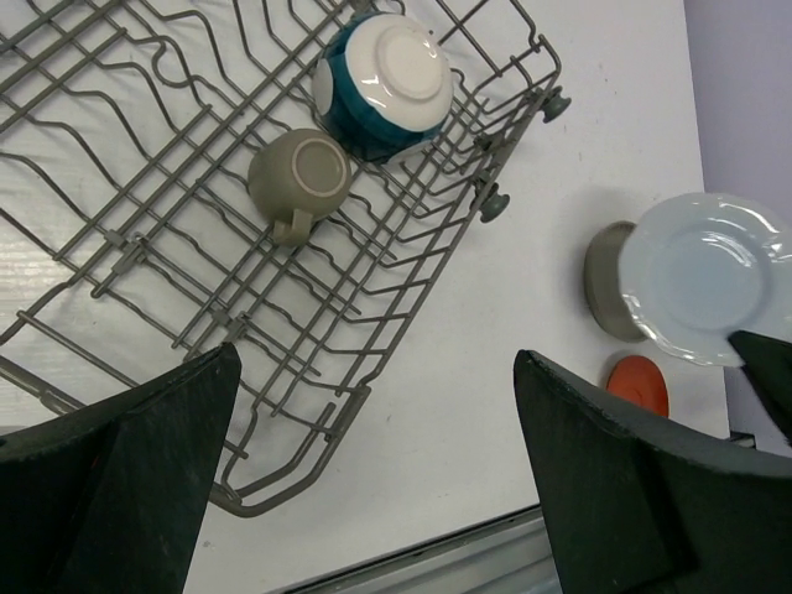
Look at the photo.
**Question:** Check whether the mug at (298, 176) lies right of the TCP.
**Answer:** no

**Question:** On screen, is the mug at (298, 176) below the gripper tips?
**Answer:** no

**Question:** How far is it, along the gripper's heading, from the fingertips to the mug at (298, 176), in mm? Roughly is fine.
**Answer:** 183

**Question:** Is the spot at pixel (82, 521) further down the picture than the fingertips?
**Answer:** yes

